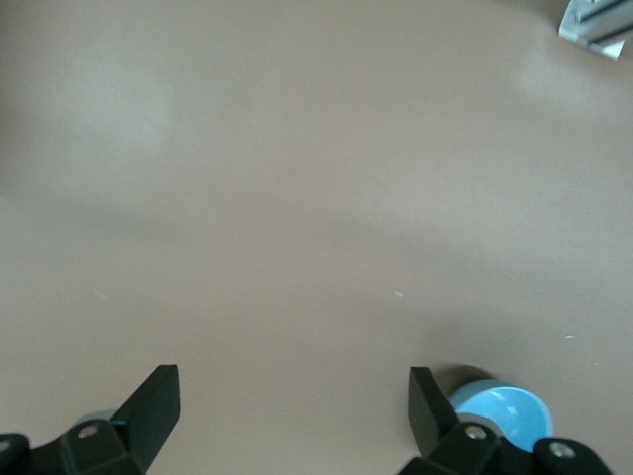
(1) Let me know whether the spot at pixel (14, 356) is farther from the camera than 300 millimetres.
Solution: yes
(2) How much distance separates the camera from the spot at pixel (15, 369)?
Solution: The camera is 43.3 centimetres from the spot at pixel (15, 369).
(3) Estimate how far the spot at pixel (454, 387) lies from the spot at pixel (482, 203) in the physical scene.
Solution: Best guess: 23.6 centimetres.
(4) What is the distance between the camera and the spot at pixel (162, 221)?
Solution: It's about 42.4 centimetres away.
